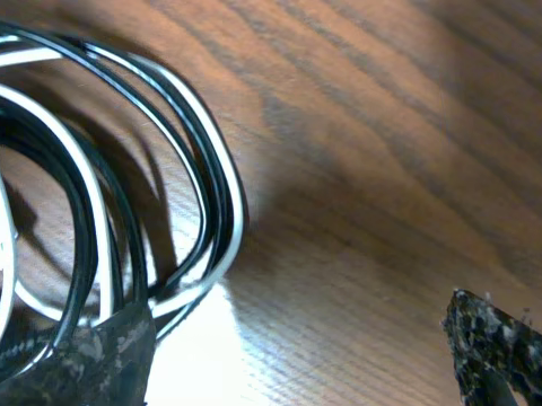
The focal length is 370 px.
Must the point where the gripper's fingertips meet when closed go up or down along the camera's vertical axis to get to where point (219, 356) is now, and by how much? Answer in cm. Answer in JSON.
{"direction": "down", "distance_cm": 1.9}

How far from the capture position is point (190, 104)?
12.3 cm

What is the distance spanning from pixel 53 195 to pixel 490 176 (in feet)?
0.488

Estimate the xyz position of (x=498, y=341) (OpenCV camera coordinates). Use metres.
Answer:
(0.049, 0.030, 0.076)

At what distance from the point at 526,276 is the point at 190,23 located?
14.1cm

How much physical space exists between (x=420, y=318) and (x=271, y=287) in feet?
0.170

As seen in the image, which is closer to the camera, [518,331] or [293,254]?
[518,331]

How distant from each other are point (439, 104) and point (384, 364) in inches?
3.54

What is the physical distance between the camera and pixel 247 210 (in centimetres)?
12.5

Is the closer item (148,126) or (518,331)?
(518,331)

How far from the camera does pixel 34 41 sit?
11.9cm

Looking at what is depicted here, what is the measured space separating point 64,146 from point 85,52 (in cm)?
3.1

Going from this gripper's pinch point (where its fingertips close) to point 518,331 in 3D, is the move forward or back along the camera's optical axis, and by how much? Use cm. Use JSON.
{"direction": "back", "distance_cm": 2.3}

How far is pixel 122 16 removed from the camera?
12.4 centimetres

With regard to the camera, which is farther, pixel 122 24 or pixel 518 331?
pixel 122 24

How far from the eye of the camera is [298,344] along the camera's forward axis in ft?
0.414

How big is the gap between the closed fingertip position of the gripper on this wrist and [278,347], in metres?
0.036

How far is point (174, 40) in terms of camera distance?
4.85 inches

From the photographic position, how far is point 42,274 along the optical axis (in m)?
0.134

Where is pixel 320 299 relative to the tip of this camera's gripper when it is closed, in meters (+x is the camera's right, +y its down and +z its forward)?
(0.012, -0.002, 0.030)

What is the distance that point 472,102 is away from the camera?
11.5cm

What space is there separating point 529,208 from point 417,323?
0.053 m

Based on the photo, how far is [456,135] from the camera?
116mm

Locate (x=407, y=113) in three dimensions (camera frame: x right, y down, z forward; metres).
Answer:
(0.045, -0.029, 0.117)

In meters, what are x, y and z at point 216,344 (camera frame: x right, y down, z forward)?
(-0.019, 0.049, 0.129)
